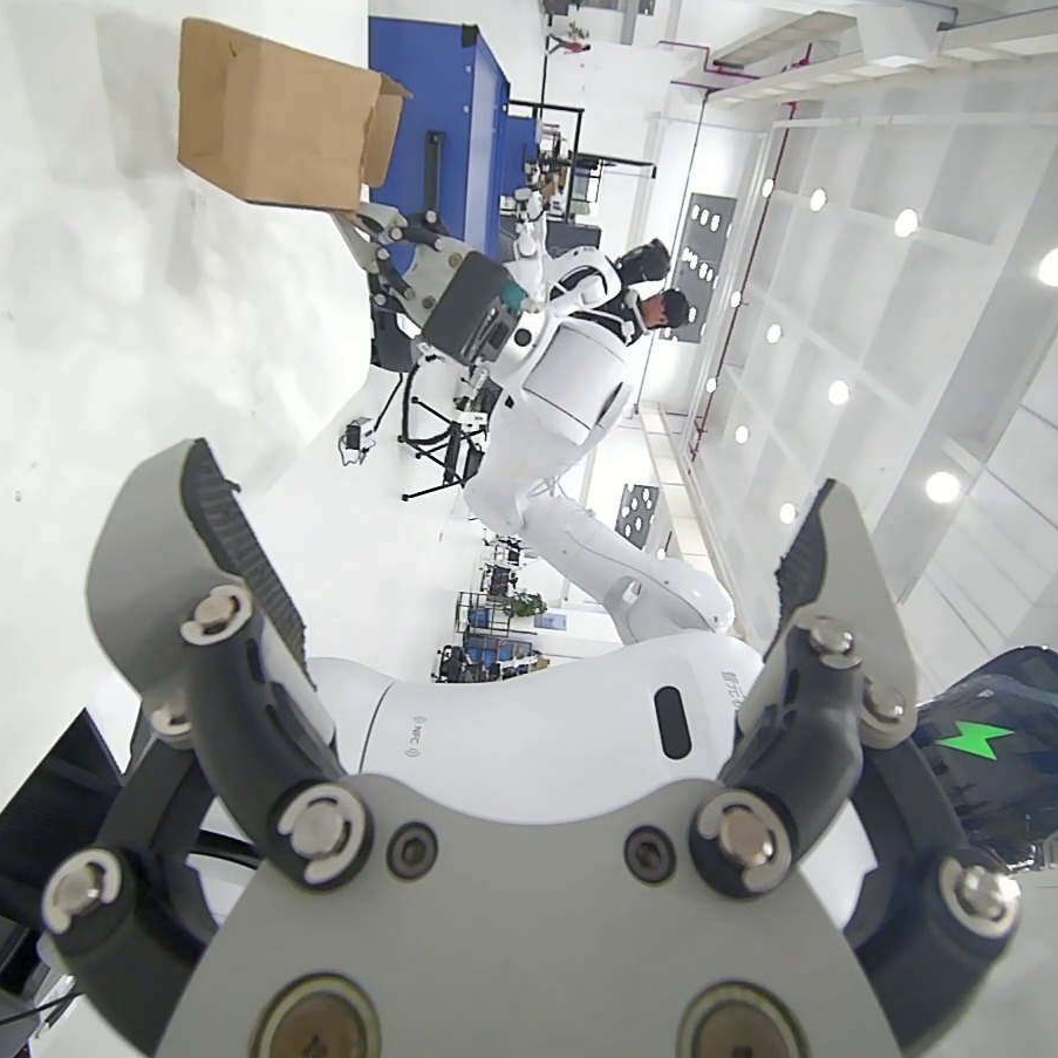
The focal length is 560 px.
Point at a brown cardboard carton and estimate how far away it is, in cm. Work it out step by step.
Position in the image: (279, 124)
Opposite edges: (252, 202), (299, 51)
Span in the image = √((299 − 252)² + (202 − 51)²) = 158 px
Physical span ≈ 8.7 cm
Distance from the camera = focal length × physical span ÷ span in the image = 560 × 8.7 ÷ 158 = 30.8 cm
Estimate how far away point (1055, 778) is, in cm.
43.3
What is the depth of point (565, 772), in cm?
45.2
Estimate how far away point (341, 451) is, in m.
3.14
